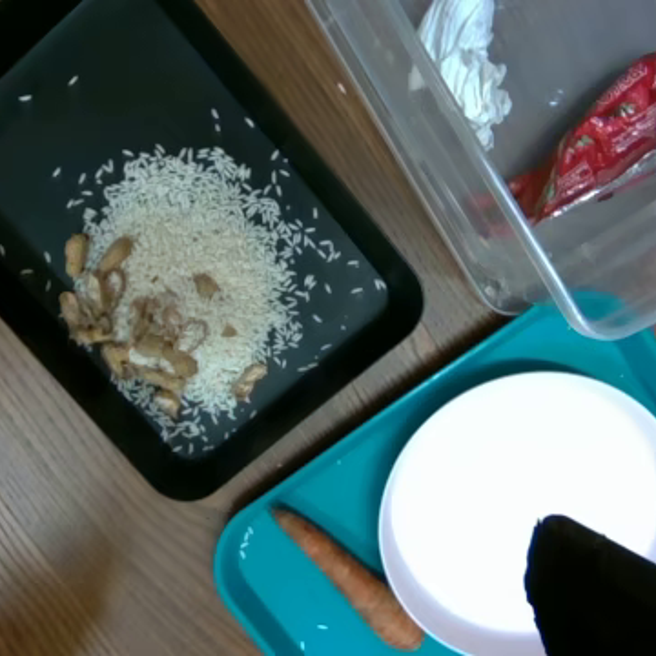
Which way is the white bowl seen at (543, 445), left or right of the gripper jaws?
right

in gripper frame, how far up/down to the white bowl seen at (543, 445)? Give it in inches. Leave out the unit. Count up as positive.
-5.9

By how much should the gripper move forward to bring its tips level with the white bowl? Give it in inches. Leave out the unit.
8.7

